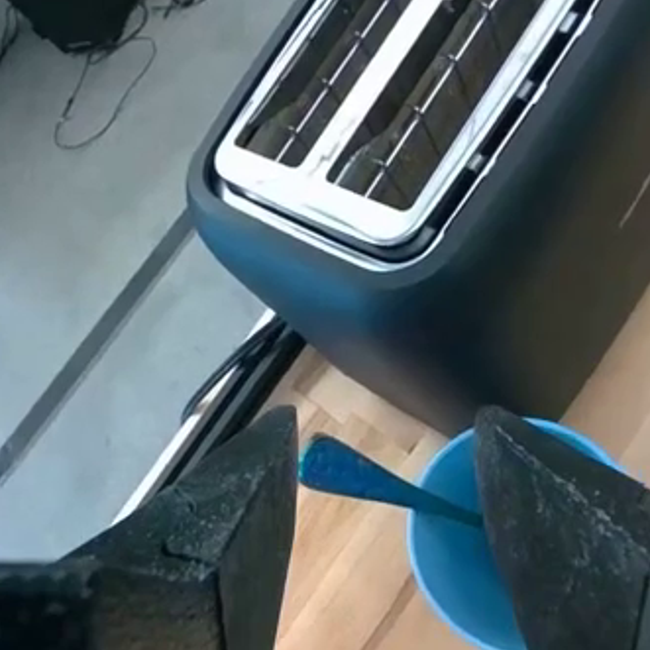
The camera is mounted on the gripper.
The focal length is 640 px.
How much reach is still needed along the approach axis to get level with the small blue spoon, in centimeters? Approximately 8.4 centimeters.
How far past the fingertips, in the pointing direction, is the black-and-silver toaster, in centimeters? 8.6 centimeters more.
What distance along the pointing axis separates the jaws from the blue cup, in centimeters? 9.5 centimeters from the fingertips.
Which way and how far, horizontally and vertically, to line the fingers up with the blue cup, in centimeters? I'd say 3.5 centimeters to the right and 11.0 centimeters down.
If I want the fingers aimed exactly at the black-and-silver toaster, how do I shift them without going forward, in centimeters? 3.4 centimeters to the right and 2.1 centimeters up, then it's aligned.
how much up/down does the arm need to go, in the gripper's own frame, to face the small blue spoon straight on
[centimeters] Roughly 6.5 centimeters down.
